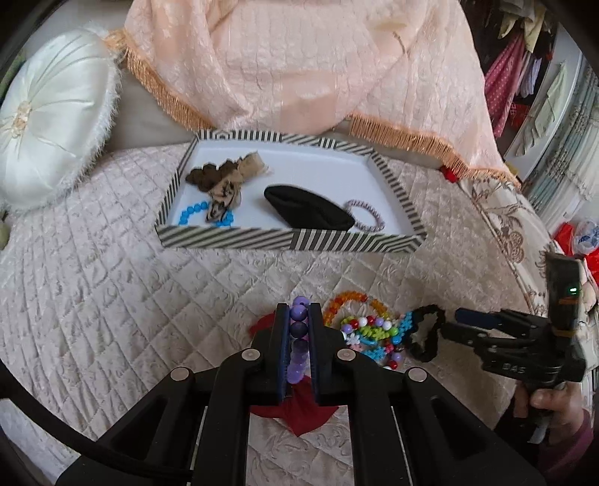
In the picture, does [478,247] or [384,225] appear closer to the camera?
[384,225]

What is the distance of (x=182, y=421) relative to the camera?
0.045 metres

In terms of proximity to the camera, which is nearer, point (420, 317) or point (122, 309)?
point (122, 309)

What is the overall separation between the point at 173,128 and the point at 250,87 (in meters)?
0.181

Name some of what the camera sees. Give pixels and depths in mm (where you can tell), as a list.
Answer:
- blue bead bracelet (194, 211)
- pale lilac bracelet (364, 214)
- striped shallow box (291, 239): 243 mm

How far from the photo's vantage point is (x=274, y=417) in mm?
140

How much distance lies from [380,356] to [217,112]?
0.434 m

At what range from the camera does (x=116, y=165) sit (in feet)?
1.010

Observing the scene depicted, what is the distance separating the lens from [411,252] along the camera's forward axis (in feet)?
0.981

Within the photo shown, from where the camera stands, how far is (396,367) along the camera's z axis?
18.4cm

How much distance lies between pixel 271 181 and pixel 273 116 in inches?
5.67

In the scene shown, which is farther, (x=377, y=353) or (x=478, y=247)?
(x=478, y=247)

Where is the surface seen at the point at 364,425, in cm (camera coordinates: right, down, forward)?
(1.6, 4.4, 4.4)

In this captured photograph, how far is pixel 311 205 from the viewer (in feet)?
0.816

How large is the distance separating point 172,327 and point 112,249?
0.450 feet

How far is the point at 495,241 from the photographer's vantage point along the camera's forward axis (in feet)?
1.332

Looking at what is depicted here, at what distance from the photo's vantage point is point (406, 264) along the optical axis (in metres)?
0.286

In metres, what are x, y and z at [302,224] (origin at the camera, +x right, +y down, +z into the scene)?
(0.003, -0.030, 0.259)
